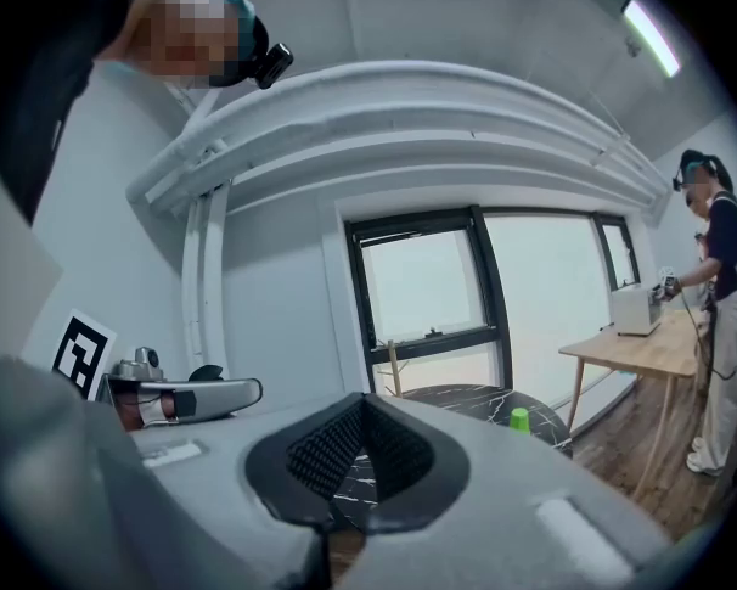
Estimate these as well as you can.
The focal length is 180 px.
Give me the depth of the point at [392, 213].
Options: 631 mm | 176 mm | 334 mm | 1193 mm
1193 mm

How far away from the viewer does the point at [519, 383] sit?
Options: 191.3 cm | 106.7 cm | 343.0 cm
106.7 cm

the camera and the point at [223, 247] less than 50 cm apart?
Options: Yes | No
No

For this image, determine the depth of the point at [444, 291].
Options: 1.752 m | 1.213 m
1.213 m

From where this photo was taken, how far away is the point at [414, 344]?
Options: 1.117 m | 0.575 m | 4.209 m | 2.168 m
1.117 m

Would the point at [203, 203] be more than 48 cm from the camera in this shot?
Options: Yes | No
Yes

